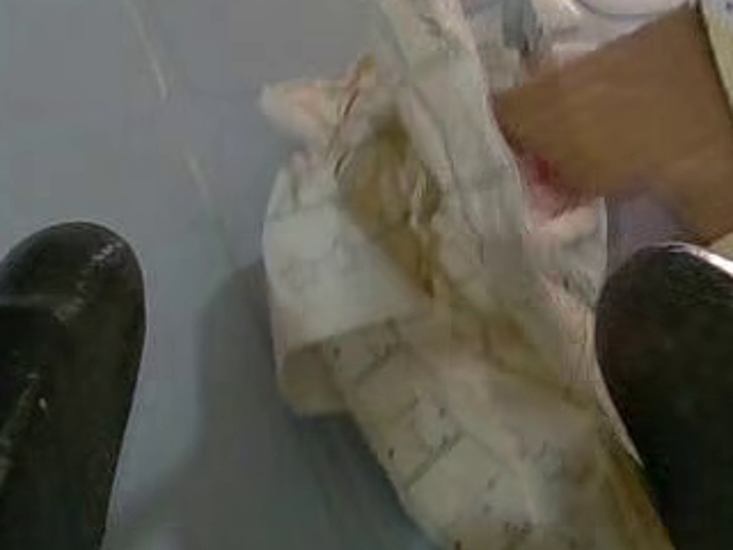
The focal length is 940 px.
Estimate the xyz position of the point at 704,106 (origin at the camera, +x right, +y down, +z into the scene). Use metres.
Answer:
(0.065, -0.033, 0.181)

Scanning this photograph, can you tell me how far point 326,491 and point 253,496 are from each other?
11 mm

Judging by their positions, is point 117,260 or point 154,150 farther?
point 154,150

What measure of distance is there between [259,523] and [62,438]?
6.2 centimetres

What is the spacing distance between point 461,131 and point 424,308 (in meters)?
0.022

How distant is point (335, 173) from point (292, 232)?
10 millimetres

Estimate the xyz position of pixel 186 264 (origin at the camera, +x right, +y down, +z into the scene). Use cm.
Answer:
(-3.1, -0.2, 15.9)

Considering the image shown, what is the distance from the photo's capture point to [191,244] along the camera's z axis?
163 millimetres

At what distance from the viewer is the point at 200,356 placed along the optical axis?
14.6cm

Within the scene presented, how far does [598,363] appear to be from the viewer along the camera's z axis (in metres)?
0.102

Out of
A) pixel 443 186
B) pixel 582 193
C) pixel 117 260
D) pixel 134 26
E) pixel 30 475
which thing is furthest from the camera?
pixel 134 26

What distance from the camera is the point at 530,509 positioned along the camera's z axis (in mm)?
107

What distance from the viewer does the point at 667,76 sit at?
0.185 metres

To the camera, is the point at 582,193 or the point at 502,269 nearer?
the point at 502,269

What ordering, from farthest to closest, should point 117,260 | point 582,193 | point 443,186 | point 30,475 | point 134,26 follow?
point 134,26 → point 582,193 → point 443,186 → point 117,260 → point 30,475

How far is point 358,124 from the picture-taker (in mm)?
128

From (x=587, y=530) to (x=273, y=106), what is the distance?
82 mm

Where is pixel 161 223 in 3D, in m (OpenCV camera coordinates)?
(-0.037, -0.009, 0.165)

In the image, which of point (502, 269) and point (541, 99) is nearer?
point (502, 269)

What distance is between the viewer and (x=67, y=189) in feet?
0.546

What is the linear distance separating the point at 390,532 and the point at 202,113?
96 millimetres

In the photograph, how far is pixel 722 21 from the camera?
0.188 m

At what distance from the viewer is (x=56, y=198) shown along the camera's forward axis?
16.4cm
